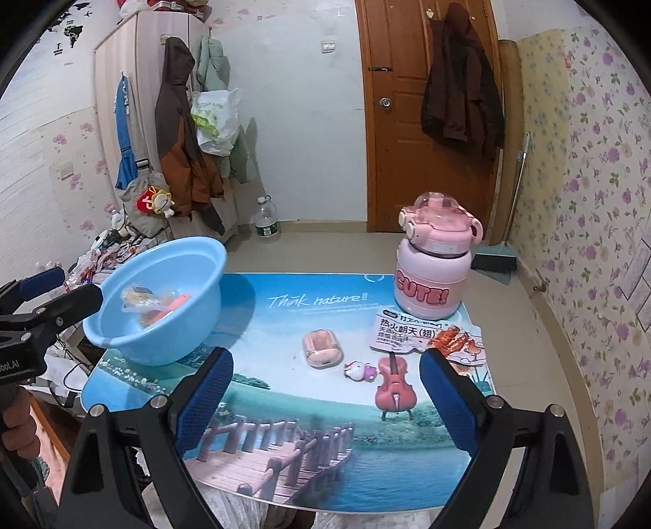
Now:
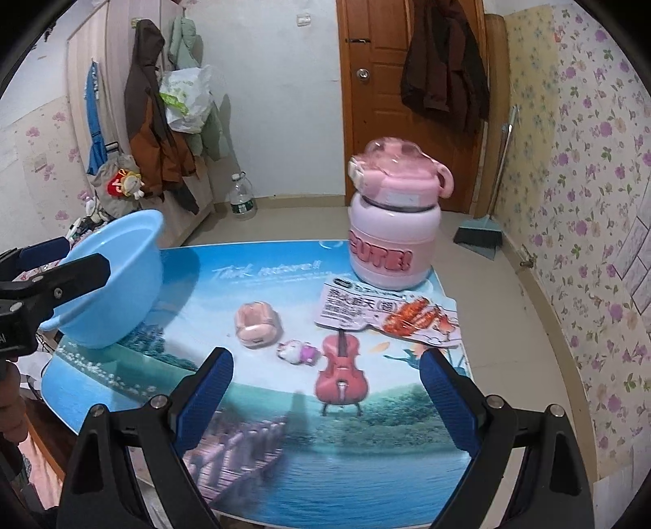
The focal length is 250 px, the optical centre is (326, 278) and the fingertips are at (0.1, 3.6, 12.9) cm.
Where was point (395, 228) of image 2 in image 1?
[437, 271]
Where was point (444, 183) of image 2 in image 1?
[475, 233]
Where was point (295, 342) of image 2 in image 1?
[358, 363]
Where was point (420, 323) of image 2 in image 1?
[454, 346]
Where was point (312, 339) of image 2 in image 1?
[370, 360]
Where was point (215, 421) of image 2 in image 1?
[290, 430]
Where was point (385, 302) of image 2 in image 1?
[425, 330]
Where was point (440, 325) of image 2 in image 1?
[469, 348]
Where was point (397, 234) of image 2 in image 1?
[438, 276]
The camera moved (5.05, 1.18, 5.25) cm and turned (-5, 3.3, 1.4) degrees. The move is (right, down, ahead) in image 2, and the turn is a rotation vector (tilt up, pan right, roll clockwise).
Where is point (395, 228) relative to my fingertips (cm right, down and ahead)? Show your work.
Match in image 1: (437, 271)
Lens distortion: too large to triangulate
Depth ~ 22.9 cm
Right of the camera ~ 6.6 cm
Down from the camera ~ -4.7 cm
From the fingertips = (right, down, depth) - fingertips = (6.6, -4.7, 22.9) - (0.1, 3.6, 12.9) = (6.5, -8.3, 10.0) cm
If I closed now, would that point be between the fingertips? no
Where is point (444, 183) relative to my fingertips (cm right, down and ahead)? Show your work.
Match in image 1: (475, 233)
Lens distortion: too large to triangulate
Depth ~ 21.8 cm
Right of the camera ~ 11.9 cm
Down from the camera ~ -9.5 cm
From the fingertips = (right, down, depth) - fingertips = (11.9, -9.5, 21.8) - (0.1, 3.6, 12.9) = (11.8, -13.1, 8.9) cm
If I closed now, would that point be between the fingertips? no
